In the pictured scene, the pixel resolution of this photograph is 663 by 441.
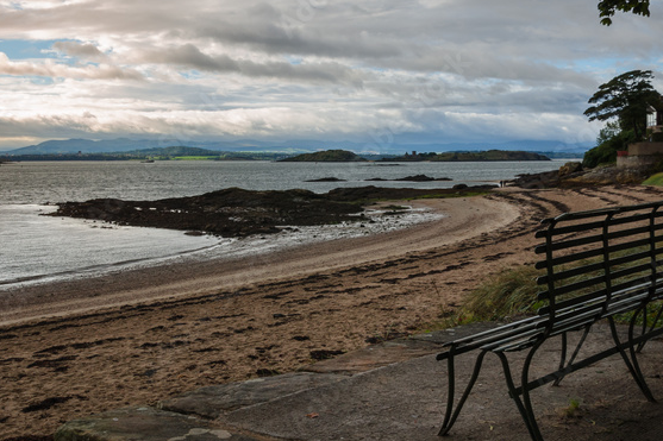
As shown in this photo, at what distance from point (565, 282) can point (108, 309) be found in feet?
28.1

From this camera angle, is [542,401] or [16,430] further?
[16,430]

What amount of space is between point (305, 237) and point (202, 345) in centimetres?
1800

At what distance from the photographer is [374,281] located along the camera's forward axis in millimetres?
15233

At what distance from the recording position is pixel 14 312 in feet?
44.4

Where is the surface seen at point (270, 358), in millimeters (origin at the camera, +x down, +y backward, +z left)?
(1725, -8756, 784)

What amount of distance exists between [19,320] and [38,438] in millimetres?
7052

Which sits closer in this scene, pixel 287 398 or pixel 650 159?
pixel 287 398

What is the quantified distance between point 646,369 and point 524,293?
174 inches

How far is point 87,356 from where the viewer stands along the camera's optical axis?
30.9 ft

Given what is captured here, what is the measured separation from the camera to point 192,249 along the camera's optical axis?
2420 centimetres

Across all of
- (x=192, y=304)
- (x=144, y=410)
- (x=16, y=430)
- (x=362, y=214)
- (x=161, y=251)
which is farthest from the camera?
(x=362, y=214)

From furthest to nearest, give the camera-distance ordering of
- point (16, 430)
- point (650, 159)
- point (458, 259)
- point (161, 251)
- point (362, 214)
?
1. point (650, 159)
2. point (362, 214)
3. point (161, 251)
4. point (458, 259)
5. point (16, 430)

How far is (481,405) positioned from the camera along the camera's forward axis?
4162 millimetres

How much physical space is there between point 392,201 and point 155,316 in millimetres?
37173

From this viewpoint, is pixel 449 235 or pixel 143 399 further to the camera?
pixel 449 235

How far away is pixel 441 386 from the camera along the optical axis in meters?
4.49

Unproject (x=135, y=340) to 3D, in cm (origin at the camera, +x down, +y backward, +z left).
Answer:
(181, -1029, 298)

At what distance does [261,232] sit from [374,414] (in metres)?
25.6

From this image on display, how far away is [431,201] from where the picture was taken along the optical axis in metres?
47.1

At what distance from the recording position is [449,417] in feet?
11.9

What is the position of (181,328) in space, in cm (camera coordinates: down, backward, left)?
(172, -1094, 241)

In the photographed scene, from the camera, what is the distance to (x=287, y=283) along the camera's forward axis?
15427 millimetres
